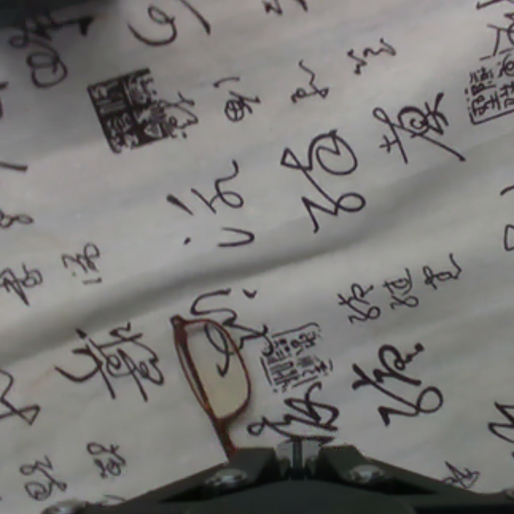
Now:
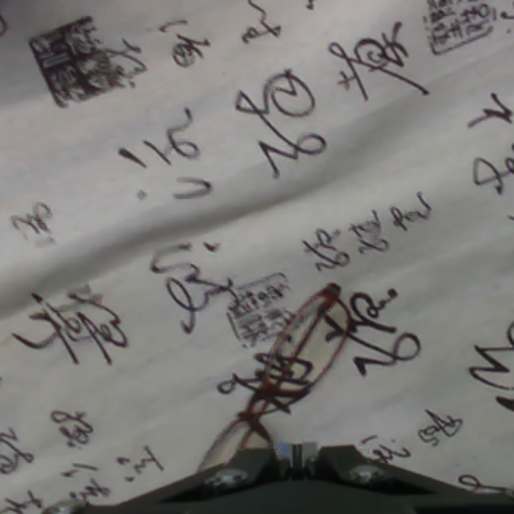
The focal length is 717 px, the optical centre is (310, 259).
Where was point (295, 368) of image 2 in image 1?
[322, 413]
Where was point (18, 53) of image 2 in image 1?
[76, 98]
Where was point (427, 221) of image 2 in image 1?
[456, 282]
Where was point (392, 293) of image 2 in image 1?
[418, 347]
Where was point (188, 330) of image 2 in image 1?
[222, 372]
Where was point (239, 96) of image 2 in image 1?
[285, 152]
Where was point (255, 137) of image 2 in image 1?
[298, 192]
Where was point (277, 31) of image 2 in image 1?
[325, 92]
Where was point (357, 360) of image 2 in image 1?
[381, 409]
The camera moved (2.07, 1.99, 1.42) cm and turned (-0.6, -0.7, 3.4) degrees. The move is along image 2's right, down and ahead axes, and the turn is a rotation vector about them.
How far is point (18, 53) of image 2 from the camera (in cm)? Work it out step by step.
Same point in image 1: (76, 98)
Lens distortion: small
Without the rotation = (76, 98) rotated by (0.6, 0.7, -3.4) degrees = (76, 105)
Parallax in x = 76 - 18 = 58 px
Pixels from centre = 76 - 310 = -234 px
Depth = (focal length × move right - pixels from centre × move ahead) / parallax = (717 × 2.07 - (-234) × 1.42) / 58 = (1484.19 - (-332.28)) / 58 = 1816.47 / 58 = 31.3 cm
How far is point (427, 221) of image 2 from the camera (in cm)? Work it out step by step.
Same point in image 1: (456, 282)
Lens distortion: small
Without the rotation = (456, 282) rotated by (0.6, 0.7, -3.4) degrees = (466, 266)
Parallax in y = 266 - 221 = 45 px
Pixels from centre = 266 - 259 = 7 px
Depth = (focal length × move down - pixels from centre × move ahead) / parallax = (717 × 1.99 - 7 × 1.42) / 45 = (1426.83 - 9.94) / 45 = 1416.89 / 45 = 31.5 cm
